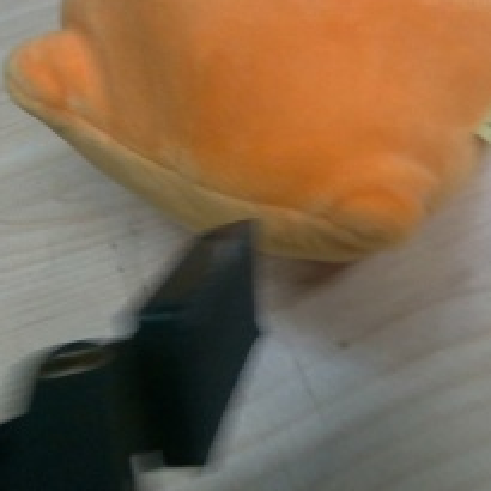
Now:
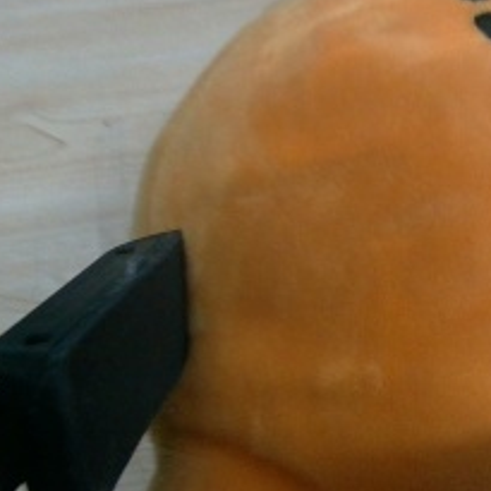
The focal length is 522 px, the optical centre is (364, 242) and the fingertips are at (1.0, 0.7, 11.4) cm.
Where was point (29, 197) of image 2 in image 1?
[24, 149]
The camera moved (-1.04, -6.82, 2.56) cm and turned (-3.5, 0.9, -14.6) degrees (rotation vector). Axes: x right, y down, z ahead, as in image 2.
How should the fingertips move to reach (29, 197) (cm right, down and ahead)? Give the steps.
Match in image 1: (24, 149)
Lens distortion: small
With the camera's turn undone = (24, 149) rotated by (3.5, -0.9, 14.6) degrees = (46, 28)
Parallax in y = 28 - 197 = -169 px
Pixels from centre = 28 - 242 = -214 px
Depth = (focal length * move down - pixels from centre * move ahead) / parallax = (522 * (-6.82) - (-214) * 2.56) / (-169) = (-3560.04 - (-547.84)) / (-169) = -3012.2 / (-169) = 17.8 cm
Right of the camera = (x - centre x) * depth / focal length = (29 - 364) * 17.8 / 522 = -11.4 cm
Down from the camera = (y - centre y) * depth / focal length = (197 - 242) * 17.8 / 522 = -1.5 cm
Offset = (right, down, depth) - fingertips = (-11.4, -1.5, 17.8) - (1.0, 0.7, 11.4) = (-12.4, -2.2, 6.4) cm
Is that point where the fingertips would close? no
